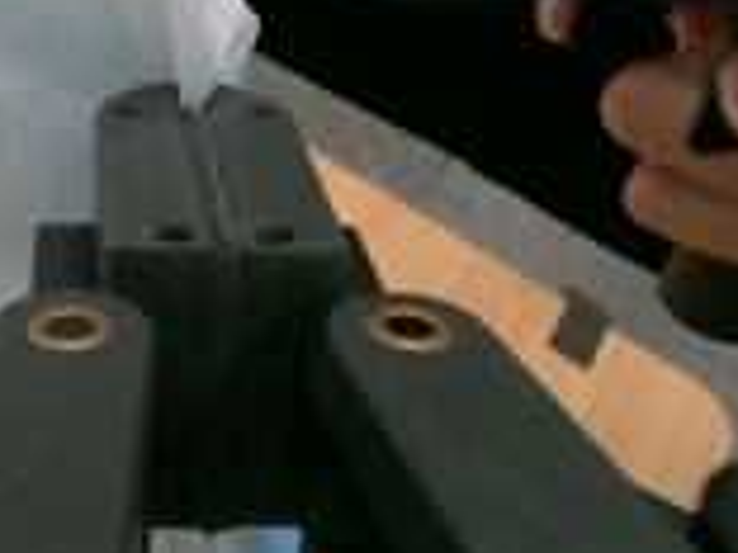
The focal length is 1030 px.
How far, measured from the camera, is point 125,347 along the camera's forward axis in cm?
7.3

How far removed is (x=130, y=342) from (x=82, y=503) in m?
0.017

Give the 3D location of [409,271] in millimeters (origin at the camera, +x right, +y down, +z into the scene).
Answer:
(16, -3, 496)

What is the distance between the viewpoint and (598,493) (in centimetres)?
6.6

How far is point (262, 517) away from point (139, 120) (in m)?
0.045

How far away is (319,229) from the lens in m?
0.091

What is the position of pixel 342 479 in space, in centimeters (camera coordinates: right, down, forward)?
(-0.2, 1.5, 8.2)

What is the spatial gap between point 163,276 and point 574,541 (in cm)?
3.9

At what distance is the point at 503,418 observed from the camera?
0.072 meters

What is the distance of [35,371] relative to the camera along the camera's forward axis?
0.224 feet

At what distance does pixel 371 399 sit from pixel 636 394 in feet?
1.481

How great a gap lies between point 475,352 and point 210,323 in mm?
22

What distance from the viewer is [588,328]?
0.525 meters

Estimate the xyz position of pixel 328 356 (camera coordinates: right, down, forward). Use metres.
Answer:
(-0.003, 0.006, 0.078)

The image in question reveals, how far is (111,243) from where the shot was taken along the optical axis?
0.276 ft

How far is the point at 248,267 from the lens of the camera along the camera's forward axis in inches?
3.40

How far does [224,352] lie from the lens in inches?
3.49

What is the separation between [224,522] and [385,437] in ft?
0.101
